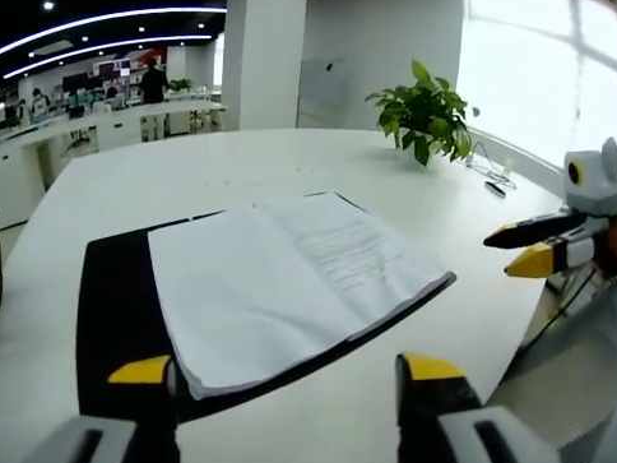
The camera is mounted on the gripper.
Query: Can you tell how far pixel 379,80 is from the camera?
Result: Around 2.6 m.
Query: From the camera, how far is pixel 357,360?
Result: Around 0.2 m.
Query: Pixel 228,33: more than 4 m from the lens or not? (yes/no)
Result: No.
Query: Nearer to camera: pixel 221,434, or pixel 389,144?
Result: Pixel 221,434.
